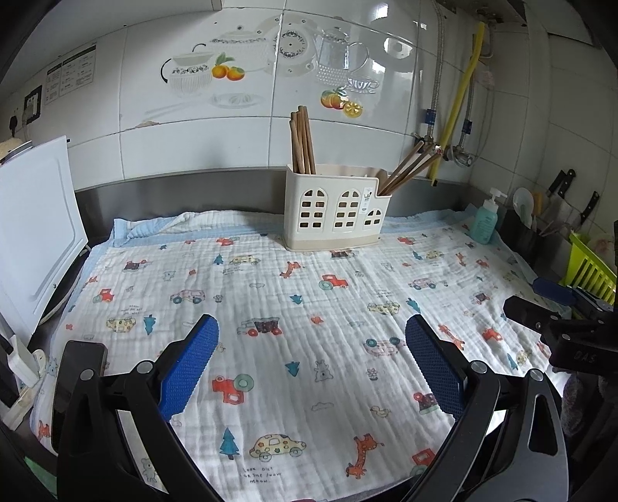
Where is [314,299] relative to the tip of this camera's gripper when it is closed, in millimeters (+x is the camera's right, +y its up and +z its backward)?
(5, -34, -198)

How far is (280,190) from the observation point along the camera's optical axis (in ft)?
1.597

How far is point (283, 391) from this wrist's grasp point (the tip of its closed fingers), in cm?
13.7

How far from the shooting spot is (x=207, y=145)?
0.413 metres

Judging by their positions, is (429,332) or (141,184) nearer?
(429,332)

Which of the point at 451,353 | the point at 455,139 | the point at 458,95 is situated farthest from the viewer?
the point at 455,139

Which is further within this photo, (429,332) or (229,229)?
(229,229)

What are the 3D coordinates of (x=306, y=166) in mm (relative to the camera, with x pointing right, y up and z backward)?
(-7, 123, -337)

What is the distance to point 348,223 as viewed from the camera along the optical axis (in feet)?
1.380

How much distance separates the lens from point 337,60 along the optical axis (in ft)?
1.246

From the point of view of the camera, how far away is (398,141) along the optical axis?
52.4 cm

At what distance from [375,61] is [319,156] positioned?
0.889 feet

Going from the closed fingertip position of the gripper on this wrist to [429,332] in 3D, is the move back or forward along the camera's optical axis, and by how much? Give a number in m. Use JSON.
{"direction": "back", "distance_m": 0.041}

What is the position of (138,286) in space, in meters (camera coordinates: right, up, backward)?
(-0.267, -0.057, -0.293)

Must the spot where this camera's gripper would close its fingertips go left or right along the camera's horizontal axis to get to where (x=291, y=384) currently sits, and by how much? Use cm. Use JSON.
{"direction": "left", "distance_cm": 2.1}

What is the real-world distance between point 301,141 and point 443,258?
370 millimetres

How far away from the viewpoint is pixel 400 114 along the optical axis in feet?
1.587

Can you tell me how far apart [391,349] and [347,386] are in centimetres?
7.7

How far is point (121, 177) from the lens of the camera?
37.5cm

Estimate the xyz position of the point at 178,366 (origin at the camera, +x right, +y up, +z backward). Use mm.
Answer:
(-49, -43, -70)

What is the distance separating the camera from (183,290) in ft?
0.997

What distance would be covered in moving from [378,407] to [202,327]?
201mm

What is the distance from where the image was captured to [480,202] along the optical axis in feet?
2.013

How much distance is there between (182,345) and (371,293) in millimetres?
304

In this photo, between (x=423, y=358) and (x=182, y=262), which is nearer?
(x=423, y=358)

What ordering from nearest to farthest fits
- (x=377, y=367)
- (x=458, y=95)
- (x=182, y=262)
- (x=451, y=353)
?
(x=451, y=353) < (x=377, y=367) < (x=182, y=262) < (x=458, y=95)

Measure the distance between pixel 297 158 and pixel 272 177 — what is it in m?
0.161
